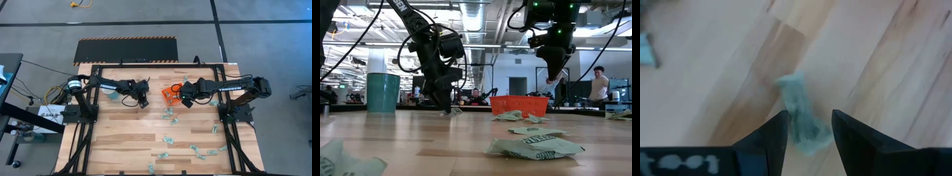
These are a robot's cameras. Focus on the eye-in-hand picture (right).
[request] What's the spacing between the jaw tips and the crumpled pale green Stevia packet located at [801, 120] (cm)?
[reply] 0.8 cm from the fingertips.
